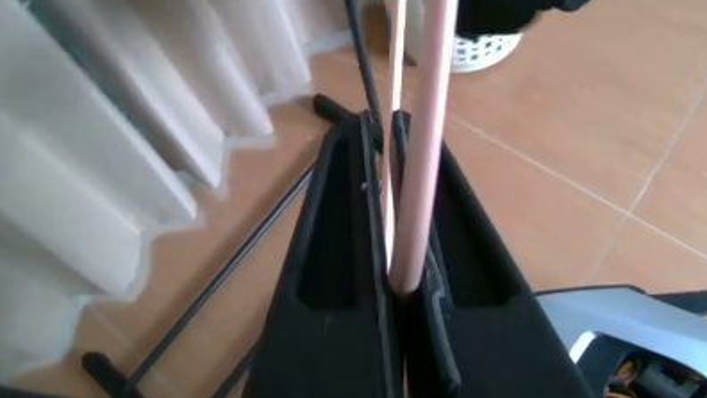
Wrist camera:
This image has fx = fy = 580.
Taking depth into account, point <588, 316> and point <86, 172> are 0.904m apart.
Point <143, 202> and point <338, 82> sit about 0.548m from each other.
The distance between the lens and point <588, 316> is 0.878m.
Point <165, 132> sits 1.108m from the camera.
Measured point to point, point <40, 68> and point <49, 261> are 0.417m apart.
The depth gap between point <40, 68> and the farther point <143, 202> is 0.388m.
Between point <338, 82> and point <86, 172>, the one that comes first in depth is point <86, 172>.
